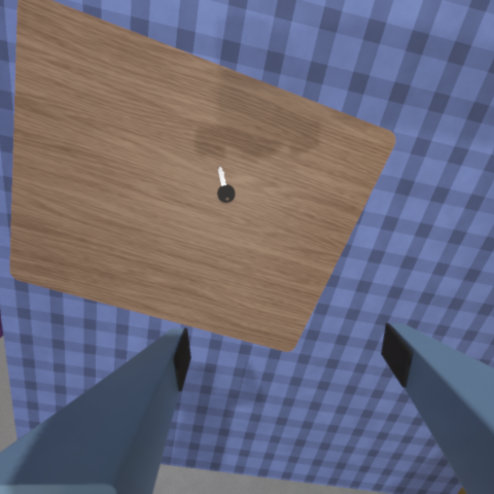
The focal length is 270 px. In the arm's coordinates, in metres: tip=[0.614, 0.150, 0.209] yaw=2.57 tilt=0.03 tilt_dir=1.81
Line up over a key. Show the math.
Key: at (224, 188)
Spot straight below the gripper: (255, 199)
Gap right in the picture ≈ -0.035 m
Gap up in the picture ≈ 0.014 m
Picture right, in the arm's axes = (cos(yaw), sin(yaw)) = (cos(2.57), sin(2.57)) = (-0.841, 0.541)
Picture up, in the arm's axes = (-sin(yaw), cos(yaw)) = (-0.541, -0.841)
Move = gap right × picture right + gap up × picture up = -0.035 × (-0.841, 0.541) + 0.014 × (-0.541, -0.841) = (0.022, -0.031) m
New position = tip + move = (0.614, 0.150) + (0.022, -0.031) = (0.636, 0.119) m
Distance to move = √(0.022² + (-0.031)²) = 0.038 m
Lined up before moving (within 0.02 m)? 0.038 ≥ 0.02, so no
